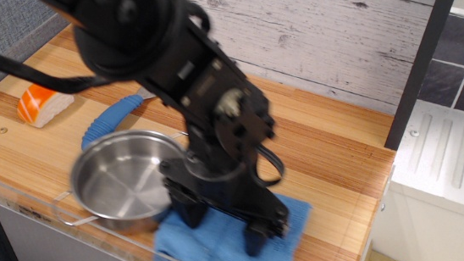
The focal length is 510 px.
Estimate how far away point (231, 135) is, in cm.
27.9
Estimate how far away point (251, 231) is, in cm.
35.9
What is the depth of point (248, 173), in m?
0.357
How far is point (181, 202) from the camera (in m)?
0.382
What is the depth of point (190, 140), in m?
0.318
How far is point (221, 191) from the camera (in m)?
0.339
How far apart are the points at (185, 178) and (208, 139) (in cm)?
8.6
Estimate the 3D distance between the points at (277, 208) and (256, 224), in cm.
2.1
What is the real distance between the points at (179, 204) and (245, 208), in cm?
5.9
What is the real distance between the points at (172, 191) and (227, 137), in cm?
11.7
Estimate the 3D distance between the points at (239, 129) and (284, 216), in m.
0.083
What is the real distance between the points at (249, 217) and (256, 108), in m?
0.099
